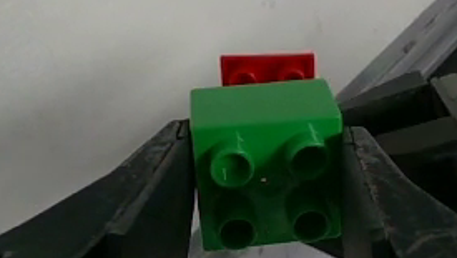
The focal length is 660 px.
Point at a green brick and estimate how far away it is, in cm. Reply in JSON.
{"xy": [265, 138], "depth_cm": 13.6}
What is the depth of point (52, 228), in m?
0.086
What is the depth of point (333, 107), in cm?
14.2
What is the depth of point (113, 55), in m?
0.383
